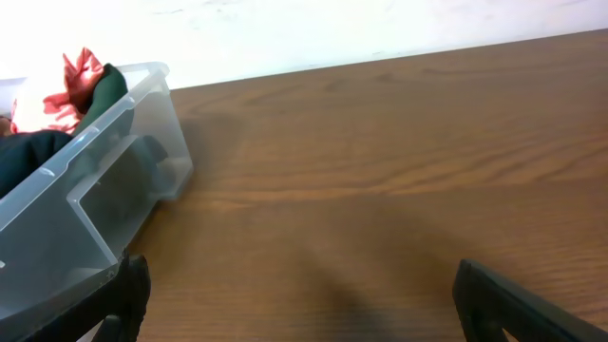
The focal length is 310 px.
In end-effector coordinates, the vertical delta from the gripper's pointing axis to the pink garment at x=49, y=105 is 4 millimeters up.
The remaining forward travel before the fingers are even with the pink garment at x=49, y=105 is 226 millimeters.
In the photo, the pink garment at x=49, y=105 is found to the left of the gripper.
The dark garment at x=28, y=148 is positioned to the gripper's left.
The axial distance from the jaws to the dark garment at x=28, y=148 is 165 millimeters.
